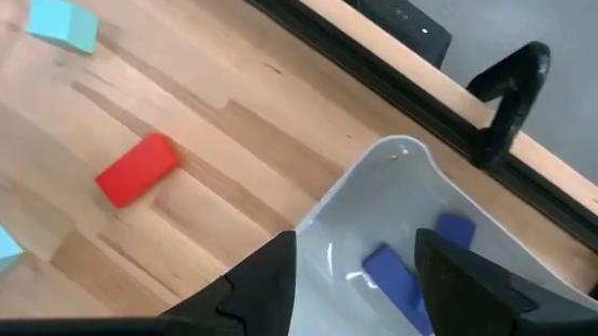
Suppose the red block at (132, 175) and the purple block at (456, 227) swapped spots. In the image, which side of the purple block at (456, 227) would the red block at (132, 175) then be on: right or left?
Answer: Right
Using the usual image convention with the origin at the top-left corner, which has a greater row index: the teal block at (64, 24) or the purple block at (456, 227)?
Answer: The purple block
If this image were projected onto a thin translucent screen, which side of the red block at (132, 175) would the purple block at (456, 227) seem to be on, left or right, to someone standing beside the projector?
Answer: Right
Drag the teal block at (64, 24) horizontally toward the nearest side edge of the frame. Which of its sides is at the back, right or left?
Answer: Right
Within the frame, could more equal-width items be lined up side by side to the left of the teal block at (64, 24) than to its right?
Answer: No
